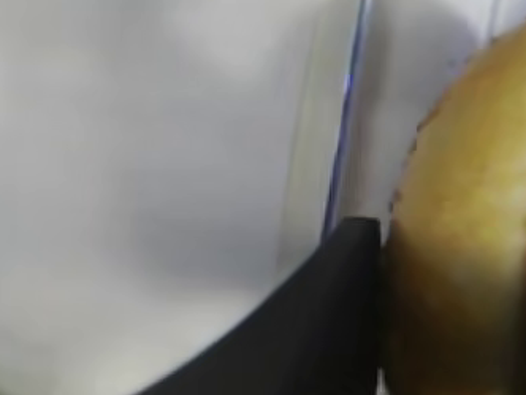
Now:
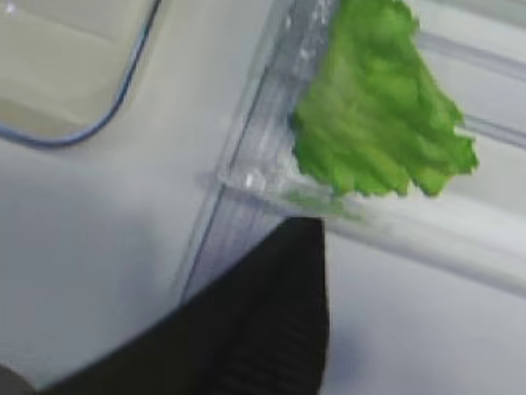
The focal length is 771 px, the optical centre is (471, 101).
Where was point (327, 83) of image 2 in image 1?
out of view
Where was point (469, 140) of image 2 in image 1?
out of view
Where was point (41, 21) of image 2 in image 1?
out of view
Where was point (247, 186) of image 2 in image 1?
out of view
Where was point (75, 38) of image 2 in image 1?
out of view
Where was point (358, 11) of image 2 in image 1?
out of view
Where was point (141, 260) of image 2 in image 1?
out of view
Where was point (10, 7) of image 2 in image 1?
out of view
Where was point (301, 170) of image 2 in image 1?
out of view
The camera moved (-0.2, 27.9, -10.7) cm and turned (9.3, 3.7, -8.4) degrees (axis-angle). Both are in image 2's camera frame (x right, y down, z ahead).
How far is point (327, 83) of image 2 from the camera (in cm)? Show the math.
Match in image 1: out of view, so can't triangulate
Depth by eye ≈ 27.0 cm
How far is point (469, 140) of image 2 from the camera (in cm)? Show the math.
Match in image 1: out of view, so can't triangulate
Depth by eye ≈ 24.7 cm
